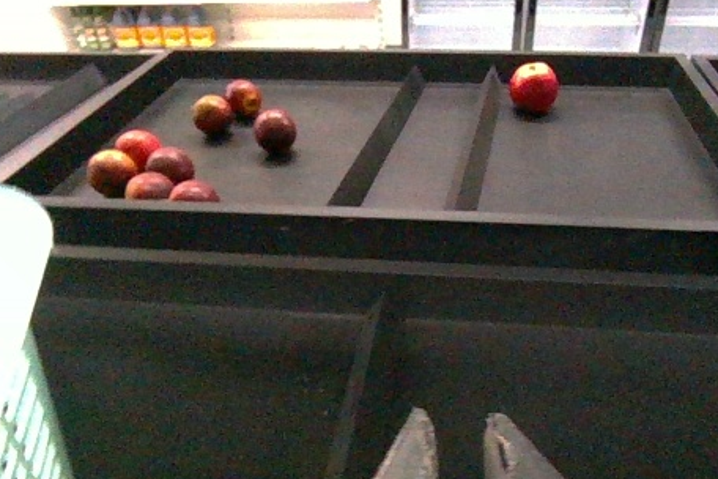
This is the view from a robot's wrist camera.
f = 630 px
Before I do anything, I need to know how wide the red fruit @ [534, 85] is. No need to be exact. 0.10 m
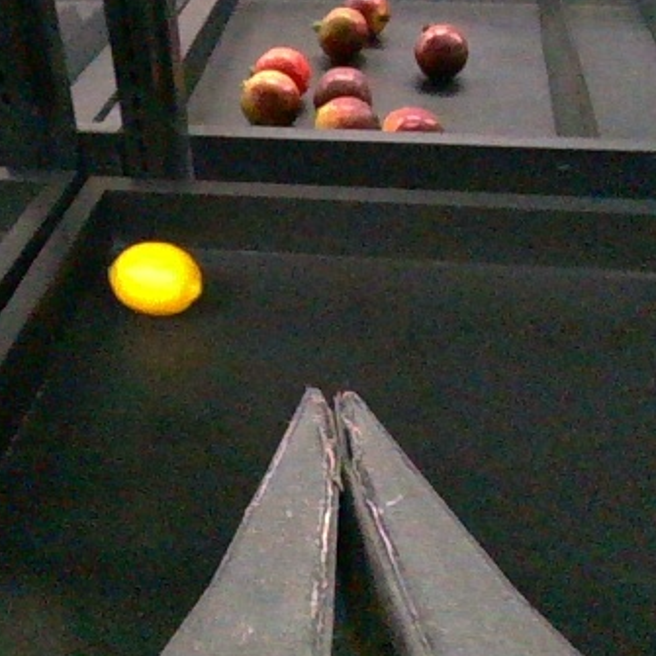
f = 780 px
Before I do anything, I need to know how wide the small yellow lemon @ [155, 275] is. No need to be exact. 0.09 m
